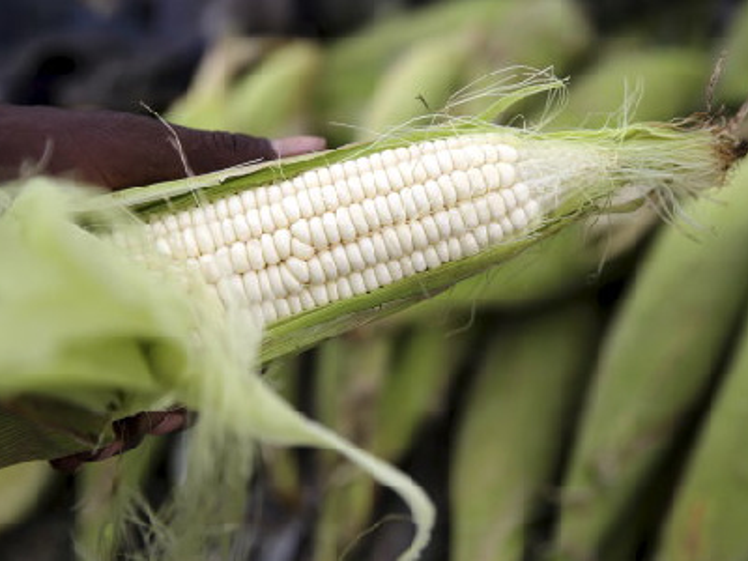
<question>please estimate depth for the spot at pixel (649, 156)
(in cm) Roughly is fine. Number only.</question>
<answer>55</answer>
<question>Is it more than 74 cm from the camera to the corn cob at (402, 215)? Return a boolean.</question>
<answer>false</answer>
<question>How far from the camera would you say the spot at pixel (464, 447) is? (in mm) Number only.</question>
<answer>726</answer>
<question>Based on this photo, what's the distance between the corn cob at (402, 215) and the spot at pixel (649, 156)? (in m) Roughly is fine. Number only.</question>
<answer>0.09</answer>
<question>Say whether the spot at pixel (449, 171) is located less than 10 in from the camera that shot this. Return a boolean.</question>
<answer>false</answer>
